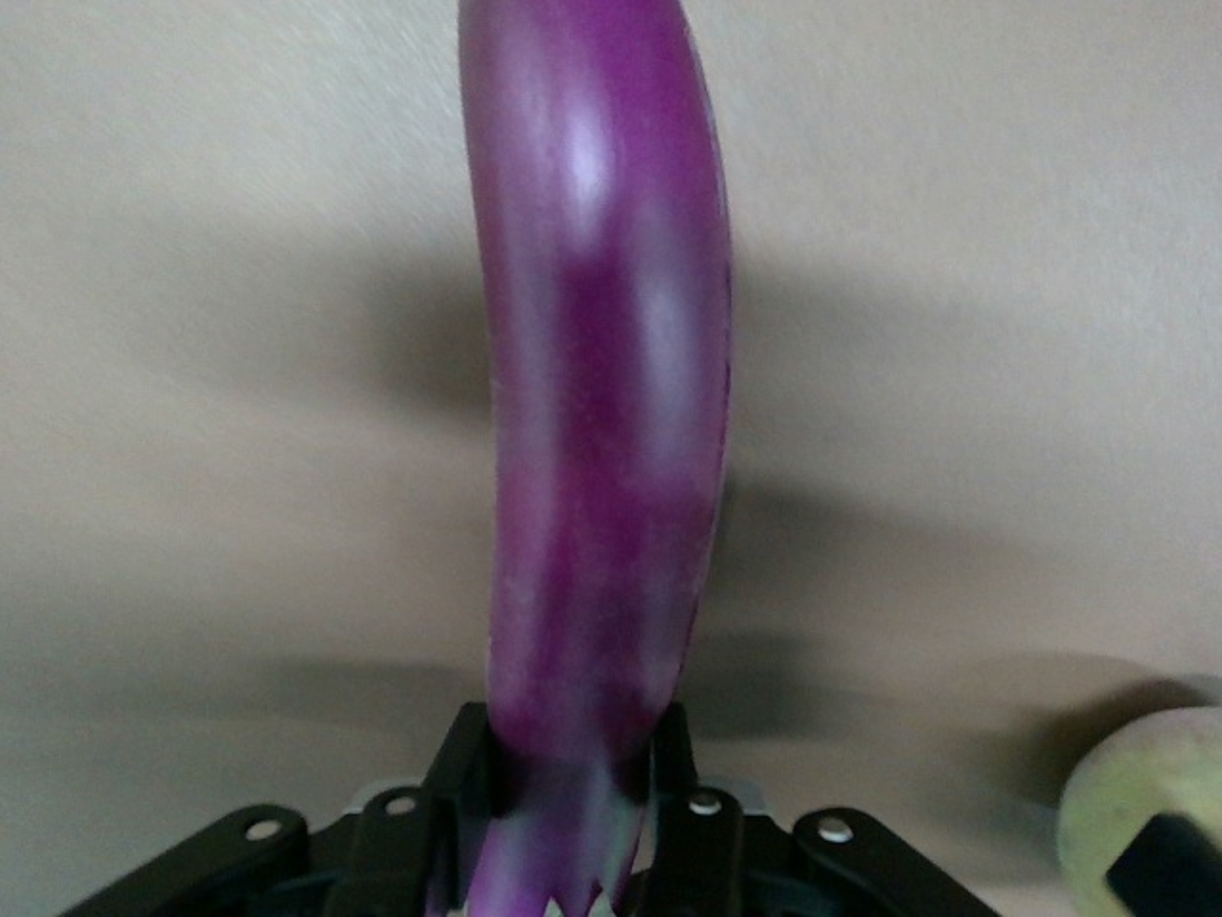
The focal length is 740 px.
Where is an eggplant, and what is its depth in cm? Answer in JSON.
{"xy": [592, 142], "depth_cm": 9.7}
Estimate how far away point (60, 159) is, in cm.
12.4
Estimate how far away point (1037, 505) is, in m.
0.16
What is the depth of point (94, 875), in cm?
17.5
